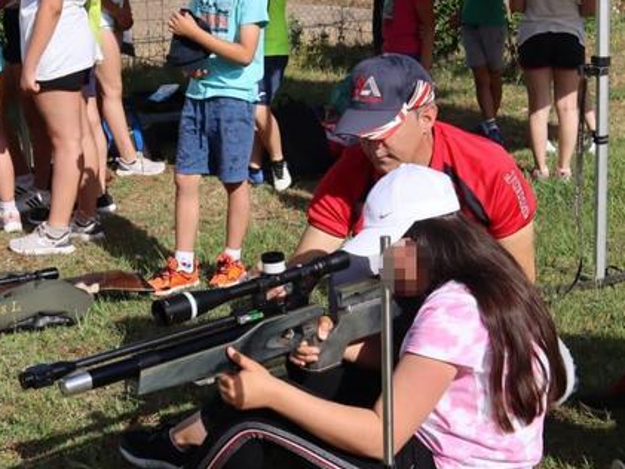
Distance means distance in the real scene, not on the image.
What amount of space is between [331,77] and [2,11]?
5023 mm

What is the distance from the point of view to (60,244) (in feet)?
22.3

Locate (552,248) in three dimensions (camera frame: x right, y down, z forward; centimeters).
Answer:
(117, 7, 665)

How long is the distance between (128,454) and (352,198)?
1047 millimetres

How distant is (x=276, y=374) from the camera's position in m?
4.10

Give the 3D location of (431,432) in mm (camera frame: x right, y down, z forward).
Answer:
(298, 499, 3438)

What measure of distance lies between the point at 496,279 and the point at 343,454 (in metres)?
0.64

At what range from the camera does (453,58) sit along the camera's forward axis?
12592 millimetres

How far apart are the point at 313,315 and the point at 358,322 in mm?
187

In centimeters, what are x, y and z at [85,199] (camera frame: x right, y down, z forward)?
(-120, -18, 710)

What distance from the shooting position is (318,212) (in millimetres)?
3952

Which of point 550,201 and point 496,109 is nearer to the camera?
point 550,201

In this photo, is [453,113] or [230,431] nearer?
[230,431]

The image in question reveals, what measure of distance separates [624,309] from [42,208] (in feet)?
11.2

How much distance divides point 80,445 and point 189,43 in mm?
2235

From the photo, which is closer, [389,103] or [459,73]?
[389,103]

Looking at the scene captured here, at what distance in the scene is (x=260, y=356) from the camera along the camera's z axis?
10.5 feet

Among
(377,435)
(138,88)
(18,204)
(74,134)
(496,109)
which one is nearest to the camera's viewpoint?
(377,435)

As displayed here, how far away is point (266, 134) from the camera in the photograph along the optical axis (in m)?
8.15

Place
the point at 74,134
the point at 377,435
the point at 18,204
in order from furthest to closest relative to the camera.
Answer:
the point at 18,204, the point at 74,134, the point at 377,435

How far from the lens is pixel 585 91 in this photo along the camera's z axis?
928 centimetres

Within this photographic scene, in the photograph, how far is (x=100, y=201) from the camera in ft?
25.3

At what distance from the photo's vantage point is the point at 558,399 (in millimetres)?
3609
